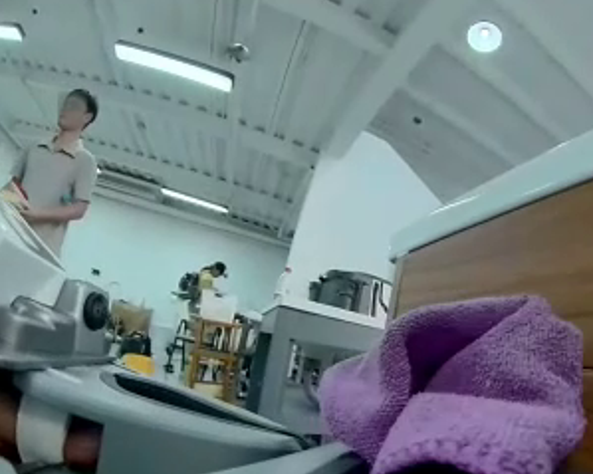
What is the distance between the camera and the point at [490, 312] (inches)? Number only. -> 3.1
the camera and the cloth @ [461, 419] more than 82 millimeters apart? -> no
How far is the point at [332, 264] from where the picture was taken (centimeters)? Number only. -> 336.5
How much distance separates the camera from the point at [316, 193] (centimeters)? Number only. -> 343.4
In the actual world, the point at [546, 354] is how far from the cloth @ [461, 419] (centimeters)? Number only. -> 3.2
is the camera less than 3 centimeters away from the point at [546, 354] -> no
